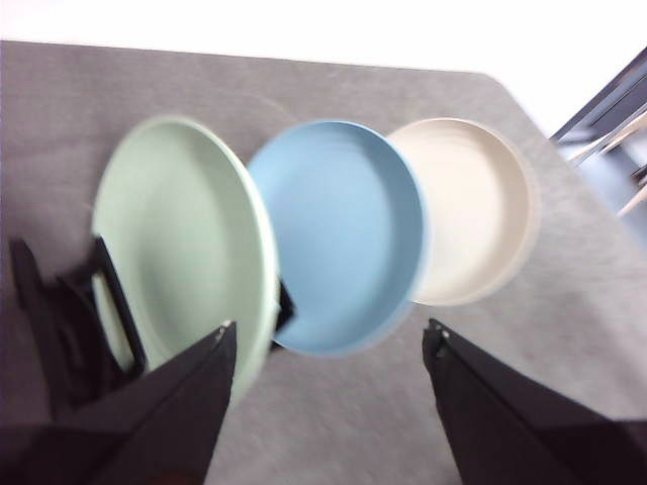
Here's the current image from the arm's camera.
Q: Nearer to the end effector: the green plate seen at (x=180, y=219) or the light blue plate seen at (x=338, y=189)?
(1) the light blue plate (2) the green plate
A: 2
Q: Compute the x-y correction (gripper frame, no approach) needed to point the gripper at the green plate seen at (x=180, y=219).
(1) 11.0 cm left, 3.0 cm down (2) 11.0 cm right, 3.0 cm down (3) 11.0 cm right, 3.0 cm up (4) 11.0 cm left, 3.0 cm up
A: 1
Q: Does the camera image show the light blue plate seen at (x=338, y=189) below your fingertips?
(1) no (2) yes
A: 1
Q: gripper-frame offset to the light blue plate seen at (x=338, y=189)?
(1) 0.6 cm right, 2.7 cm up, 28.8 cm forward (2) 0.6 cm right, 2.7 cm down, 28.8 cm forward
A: 2
